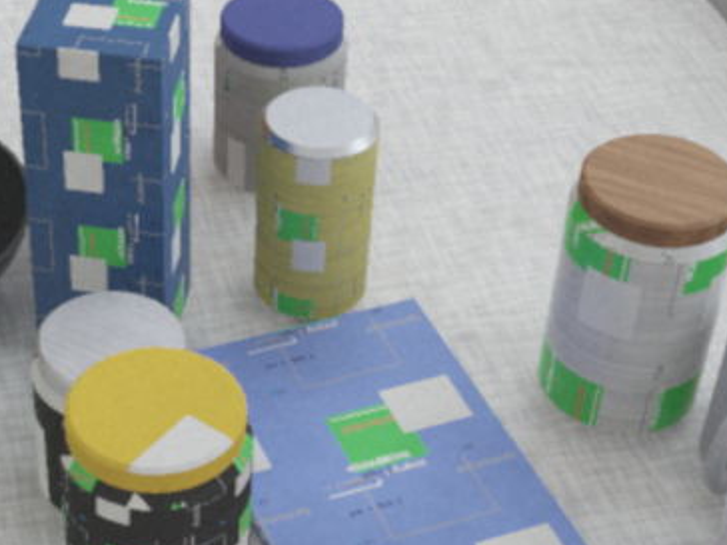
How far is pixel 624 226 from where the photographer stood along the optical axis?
86.9 cm

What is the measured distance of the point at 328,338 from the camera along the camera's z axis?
980 mm

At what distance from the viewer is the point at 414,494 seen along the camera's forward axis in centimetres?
89.3

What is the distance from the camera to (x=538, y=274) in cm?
105.4

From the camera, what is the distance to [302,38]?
1.034 meters

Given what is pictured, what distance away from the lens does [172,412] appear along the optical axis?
2.403ft
